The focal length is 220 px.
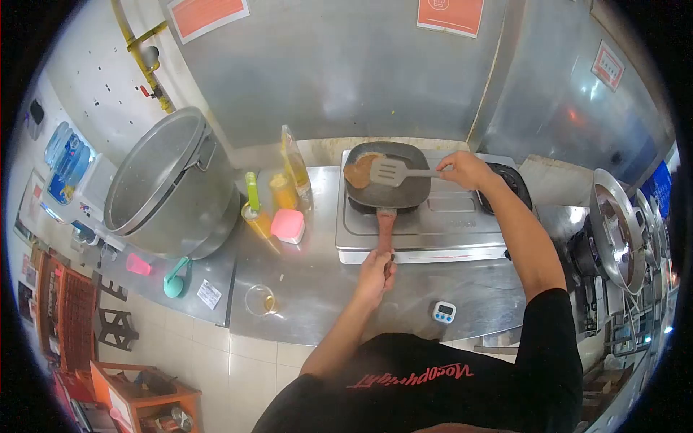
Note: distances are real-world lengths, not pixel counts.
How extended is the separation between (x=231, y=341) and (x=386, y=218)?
4.745 ft

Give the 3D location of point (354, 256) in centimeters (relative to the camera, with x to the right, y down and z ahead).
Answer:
(2.2, 10.2, 65.1)

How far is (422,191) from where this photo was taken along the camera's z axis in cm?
58.8

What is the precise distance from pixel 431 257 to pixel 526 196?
0.41 metres

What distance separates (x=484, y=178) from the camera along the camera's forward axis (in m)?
0.38

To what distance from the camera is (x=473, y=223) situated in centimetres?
62.0

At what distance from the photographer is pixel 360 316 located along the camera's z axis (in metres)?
0.42

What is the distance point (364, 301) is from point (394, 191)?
12.50 inches

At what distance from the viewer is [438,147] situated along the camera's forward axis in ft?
3.02

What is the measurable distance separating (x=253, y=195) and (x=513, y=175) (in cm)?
85.6

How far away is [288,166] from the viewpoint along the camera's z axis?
2.170 ft

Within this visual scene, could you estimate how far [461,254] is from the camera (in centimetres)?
63.3

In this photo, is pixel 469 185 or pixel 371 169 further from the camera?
pixel 371 169

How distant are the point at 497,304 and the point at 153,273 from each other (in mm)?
1416

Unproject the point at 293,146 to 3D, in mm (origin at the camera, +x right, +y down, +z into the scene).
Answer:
(-170, -242, 667)

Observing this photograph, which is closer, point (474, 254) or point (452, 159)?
point (452, 159)

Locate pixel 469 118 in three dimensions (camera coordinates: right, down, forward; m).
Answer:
(0.516, -0.437, 0.757)

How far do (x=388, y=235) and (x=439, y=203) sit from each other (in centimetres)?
21.8

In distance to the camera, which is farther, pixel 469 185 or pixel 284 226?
pixel 284 226

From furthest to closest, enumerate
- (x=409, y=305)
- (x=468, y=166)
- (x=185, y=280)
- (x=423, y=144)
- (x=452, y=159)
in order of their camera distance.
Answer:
(x=423, y=144), (x=185, y=280), (x=409, y=305), (x=452, y=159), (x=468, y=166)

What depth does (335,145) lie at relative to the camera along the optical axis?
97.5 centimetres

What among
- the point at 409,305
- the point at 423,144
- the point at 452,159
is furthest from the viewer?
the point at 423,144

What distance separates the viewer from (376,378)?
0.25m
